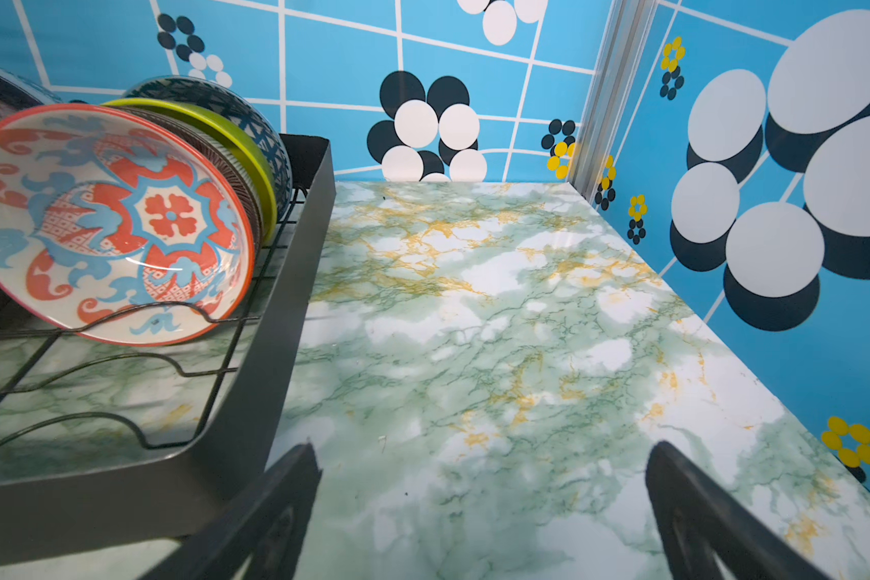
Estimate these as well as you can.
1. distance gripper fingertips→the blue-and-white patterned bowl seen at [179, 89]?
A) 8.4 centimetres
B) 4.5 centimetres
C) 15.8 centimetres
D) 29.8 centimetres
D)
